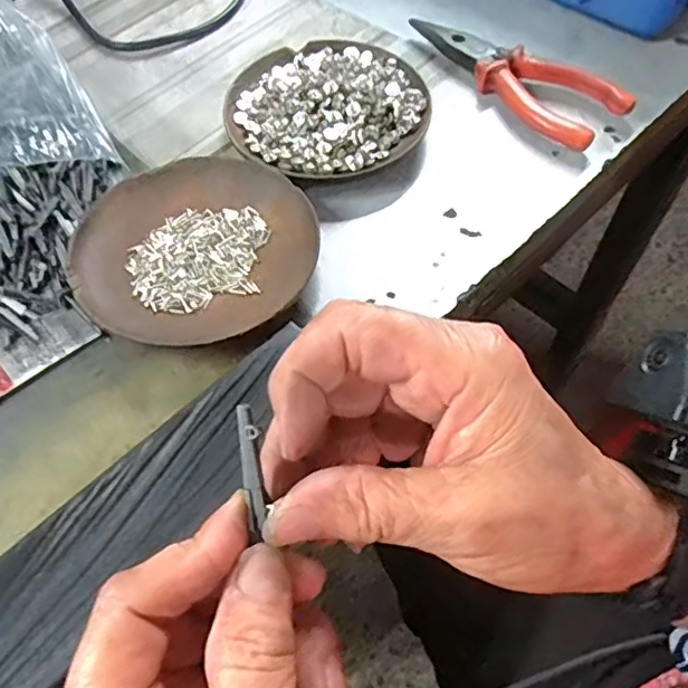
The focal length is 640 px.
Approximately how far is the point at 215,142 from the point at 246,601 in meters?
0.274

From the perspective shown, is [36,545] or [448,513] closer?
[448,513]

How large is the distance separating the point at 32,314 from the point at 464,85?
0.281m

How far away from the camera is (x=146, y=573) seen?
0.530 ft

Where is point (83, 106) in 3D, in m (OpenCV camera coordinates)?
(-0.145, -0.132, 0.353)

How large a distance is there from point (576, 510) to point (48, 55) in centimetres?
36.1

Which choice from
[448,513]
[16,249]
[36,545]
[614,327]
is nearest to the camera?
[448,513]

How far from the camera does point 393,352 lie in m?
0.170

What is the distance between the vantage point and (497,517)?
16.8 centimetres

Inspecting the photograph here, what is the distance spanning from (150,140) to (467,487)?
291mm

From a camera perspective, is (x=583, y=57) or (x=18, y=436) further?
(x=583, y=57)

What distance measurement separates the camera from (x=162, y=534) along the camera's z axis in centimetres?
23.8

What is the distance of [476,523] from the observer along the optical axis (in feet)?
0.553

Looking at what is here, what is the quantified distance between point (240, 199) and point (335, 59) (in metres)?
0.114

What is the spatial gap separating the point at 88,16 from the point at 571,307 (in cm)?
64.6

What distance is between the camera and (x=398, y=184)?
0.343 metres

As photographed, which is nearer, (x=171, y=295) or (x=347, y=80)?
(x=171, y=295)

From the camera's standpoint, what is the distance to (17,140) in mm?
318

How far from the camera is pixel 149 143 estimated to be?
14.39 inches

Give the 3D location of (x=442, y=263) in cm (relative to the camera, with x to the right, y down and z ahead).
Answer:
(4.9, -4.0, 31.4)

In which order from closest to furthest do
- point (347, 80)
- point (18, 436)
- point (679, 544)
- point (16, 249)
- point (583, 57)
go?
point (679, 544) < point (18, 436) < point (16, 249) < point (347, 80) < point (583, 57)

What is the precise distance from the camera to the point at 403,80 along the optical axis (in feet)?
1.205

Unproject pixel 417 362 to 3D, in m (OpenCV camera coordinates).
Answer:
(0.019, 0.005, 0.169)
